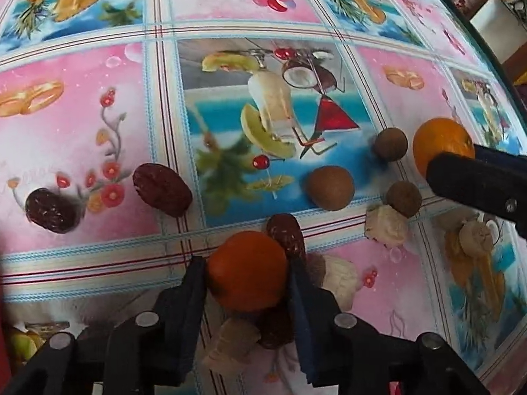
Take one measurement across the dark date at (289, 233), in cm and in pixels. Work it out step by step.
Actual span ≈ 2.2 cm
Edge pixels: (271, 216), (305, 248)
Apparent span = √((305 − 271)² + (248 − 216)²) = 47 px
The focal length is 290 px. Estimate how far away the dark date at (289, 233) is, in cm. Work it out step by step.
Depth = focal length × actual span / apparent span = 290 × 2.2 / 47 = 13.6 cm
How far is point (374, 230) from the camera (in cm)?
14.7
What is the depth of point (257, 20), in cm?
19.8
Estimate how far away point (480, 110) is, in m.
0.245
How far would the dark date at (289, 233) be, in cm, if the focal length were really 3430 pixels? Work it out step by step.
Depth = focal length × actual span / apparent span = 3430 × 2.2 / 47 = 160.6 cm
